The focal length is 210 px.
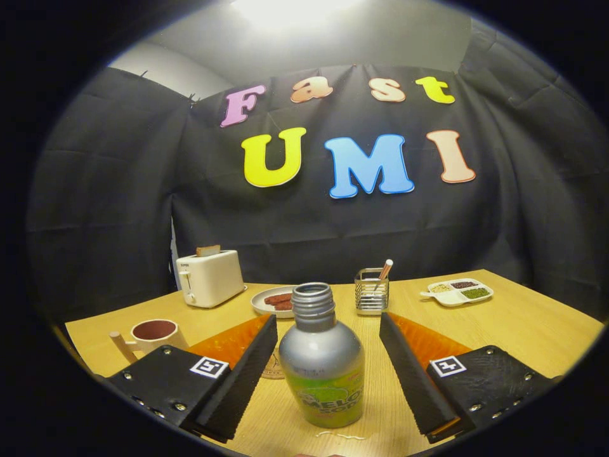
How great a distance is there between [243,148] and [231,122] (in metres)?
0.262

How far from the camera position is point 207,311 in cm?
47.0

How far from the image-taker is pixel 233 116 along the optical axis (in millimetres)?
930

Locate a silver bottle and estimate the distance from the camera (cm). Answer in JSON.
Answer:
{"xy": [321, 358], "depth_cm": 10.1}

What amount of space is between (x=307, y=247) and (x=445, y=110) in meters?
0.948

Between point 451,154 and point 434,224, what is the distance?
344 mm

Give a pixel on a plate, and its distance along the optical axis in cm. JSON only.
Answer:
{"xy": [269, 300], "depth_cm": 51.6}

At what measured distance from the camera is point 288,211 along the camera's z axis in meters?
0.801

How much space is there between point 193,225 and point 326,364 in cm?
103.2

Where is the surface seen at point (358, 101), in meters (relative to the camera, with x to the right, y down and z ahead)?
(0.220, -0.660, 0.744)

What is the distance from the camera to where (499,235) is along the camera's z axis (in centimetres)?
54.0

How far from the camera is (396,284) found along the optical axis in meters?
0.572

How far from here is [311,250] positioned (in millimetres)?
772

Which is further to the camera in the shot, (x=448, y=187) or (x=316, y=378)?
(x=448, y=187)

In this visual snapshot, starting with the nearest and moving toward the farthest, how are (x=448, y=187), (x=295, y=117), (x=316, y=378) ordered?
1. (x=316, y=378)
2. (x=448, y=187)
3. (x=295, y=117)

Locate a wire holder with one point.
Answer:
[372,291]

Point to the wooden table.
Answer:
(523, 324)

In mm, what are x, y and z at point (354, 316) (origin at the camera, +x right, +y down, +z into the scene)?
(105, 217, 401)

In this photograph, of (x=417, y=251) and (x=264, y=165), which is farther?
(x=264, y=165)

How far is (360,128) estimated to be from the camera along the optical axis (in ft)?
2.413

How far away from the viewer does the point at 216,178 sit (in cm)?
90.8

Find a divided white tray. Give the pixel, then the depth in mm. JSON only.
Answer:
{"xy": [457, 292], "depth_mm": 373}

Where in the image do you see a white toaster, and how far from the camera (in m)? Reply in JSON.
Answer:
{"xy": [210, 277], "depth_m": 0.514}
